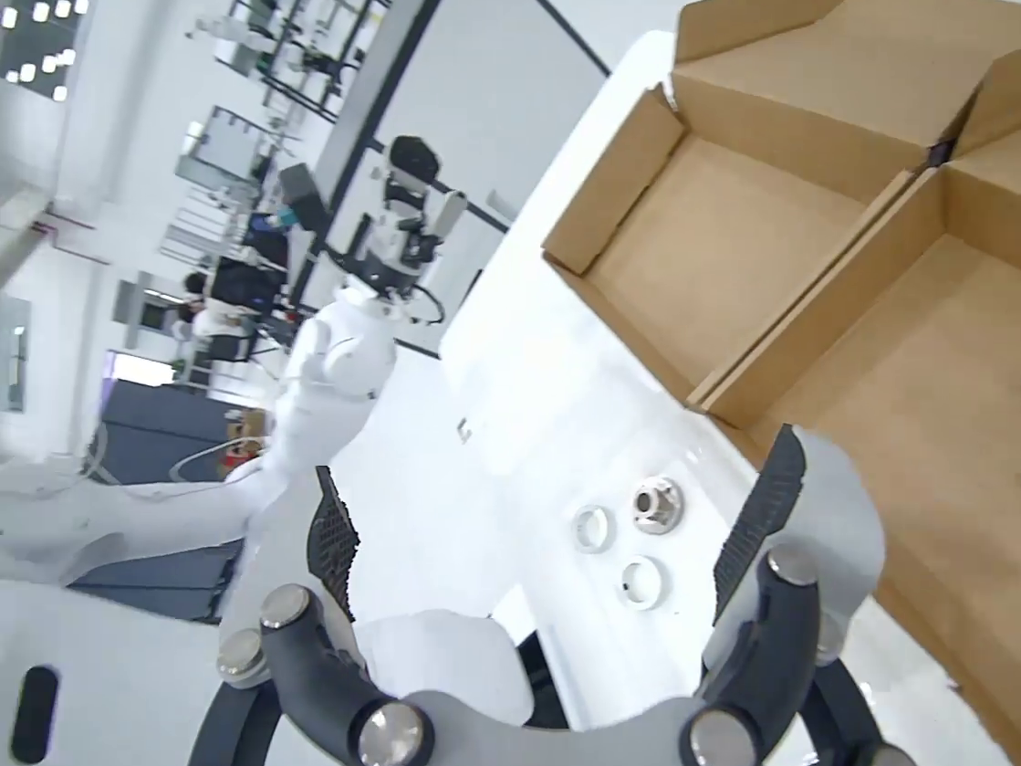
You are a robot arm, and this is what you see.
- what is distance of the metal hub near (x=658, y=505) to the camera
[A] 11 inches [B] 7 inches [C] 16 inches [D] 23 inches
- C
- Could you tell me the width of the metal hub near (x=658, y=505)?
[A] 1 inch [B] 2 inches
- B
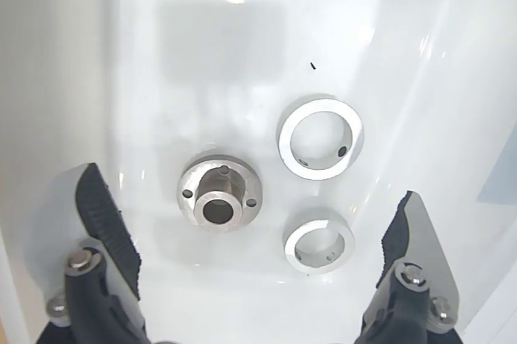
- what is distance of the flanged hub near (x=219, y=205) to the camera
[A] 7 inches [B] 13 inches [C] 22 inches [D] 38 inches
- A
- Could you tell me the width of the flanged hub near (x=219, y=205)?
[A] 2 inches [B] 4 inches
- A
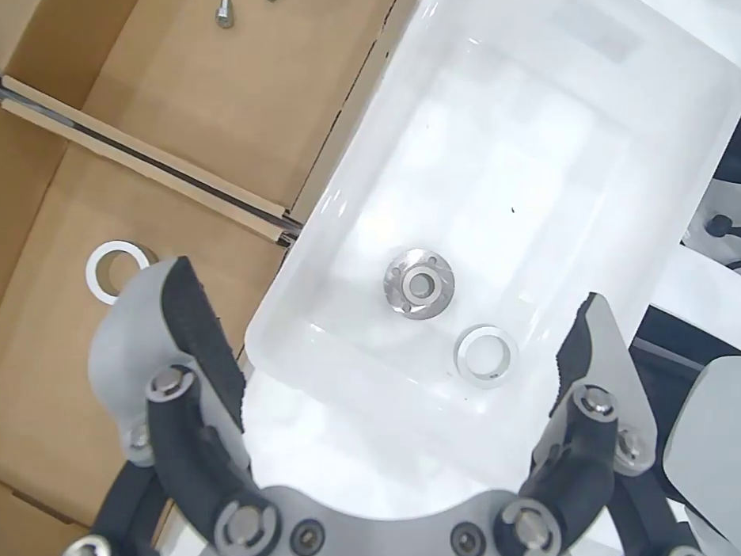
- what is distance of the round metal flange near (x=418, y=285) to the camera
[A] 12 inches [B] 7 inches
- A
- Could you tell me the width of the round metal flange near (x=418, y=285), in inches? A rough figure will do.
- 2 inches.
